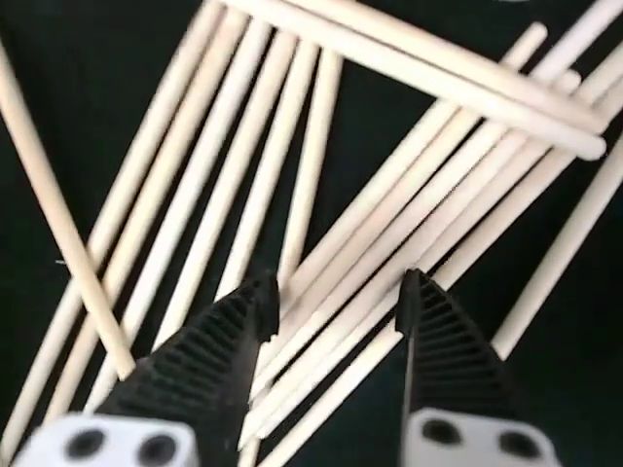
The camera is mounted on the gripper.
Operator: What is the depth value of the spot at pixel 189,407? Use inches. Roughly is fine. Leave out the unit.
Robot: 3
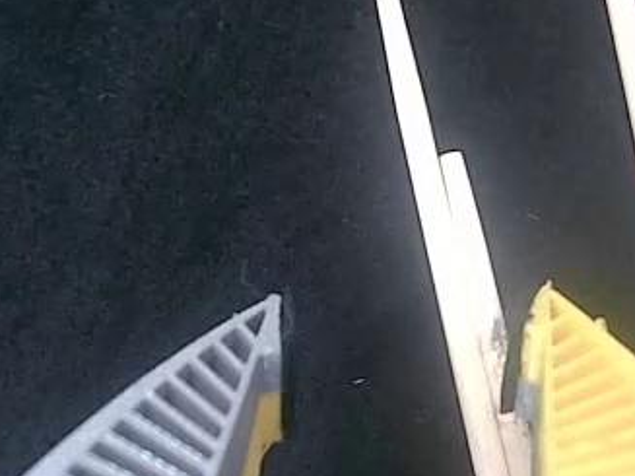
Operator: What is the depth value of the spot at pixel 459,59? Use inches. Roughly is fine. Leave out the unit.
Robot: 7
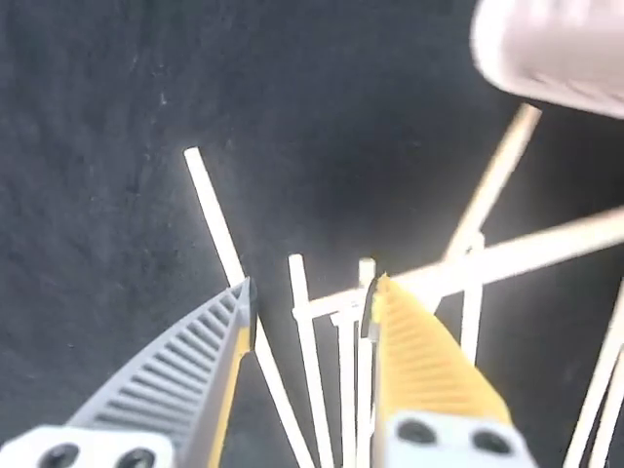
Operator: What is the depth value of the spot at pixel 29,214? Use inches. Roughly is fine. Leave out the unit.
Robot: 6
